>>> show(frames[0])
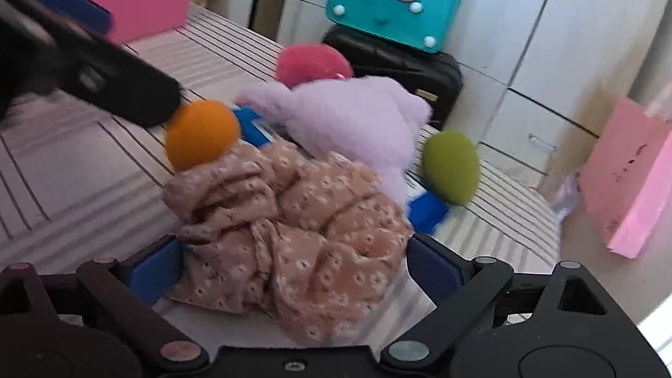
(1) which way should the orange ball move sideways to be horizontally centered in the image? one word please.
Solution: right
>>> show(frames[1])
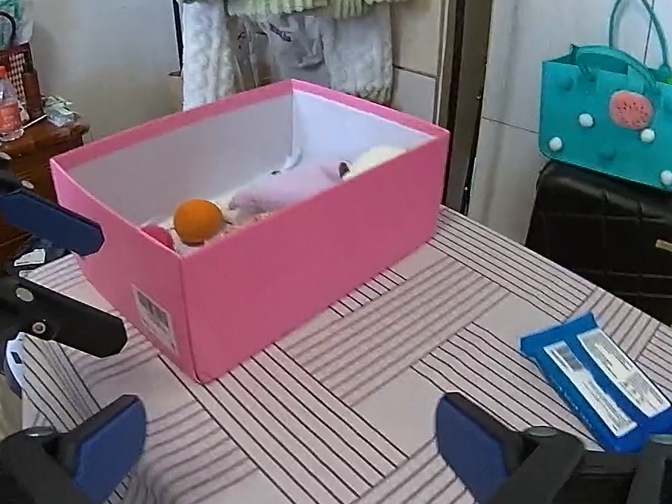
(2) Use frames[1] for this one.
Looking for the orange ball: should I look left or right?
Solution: left
